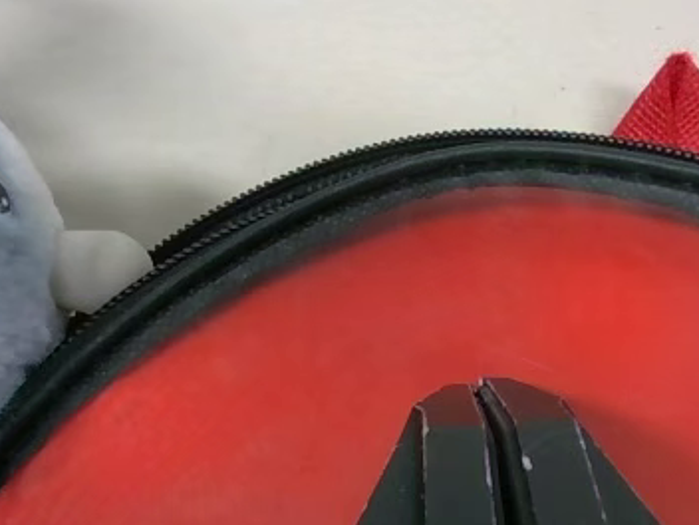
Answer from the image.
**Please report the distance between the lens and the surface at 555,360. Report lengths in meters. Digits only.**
0.110

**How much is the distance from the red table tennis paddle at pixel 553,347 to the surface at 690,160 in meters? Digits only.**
0.038

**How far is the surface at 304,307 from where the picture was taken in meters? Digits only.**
0.117

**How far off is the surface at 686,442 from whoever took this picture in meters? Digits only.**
0.101

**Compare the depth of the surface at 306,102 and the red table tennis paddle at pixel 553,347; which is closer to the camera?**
red table tennis paddle at pixel 553,347

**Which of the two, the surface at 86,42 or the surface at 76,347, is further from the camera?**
surface at 86,42

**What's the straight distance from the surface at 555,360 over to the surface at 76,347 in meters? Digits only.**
0.067

